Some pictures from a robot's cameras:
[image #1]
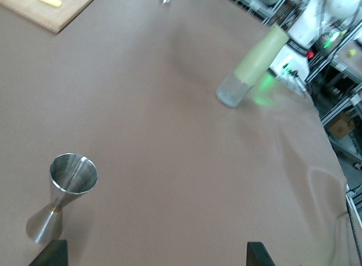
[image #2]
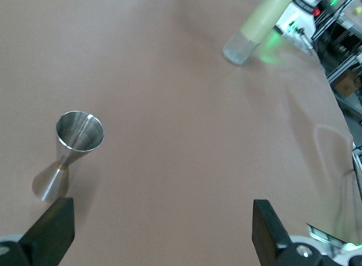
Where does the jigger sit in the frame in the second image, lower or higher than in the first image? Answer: higher
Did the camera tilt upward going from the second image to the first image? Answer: yes
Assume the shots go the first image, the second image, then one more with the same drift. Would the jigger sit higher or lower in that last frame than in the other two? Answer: higher
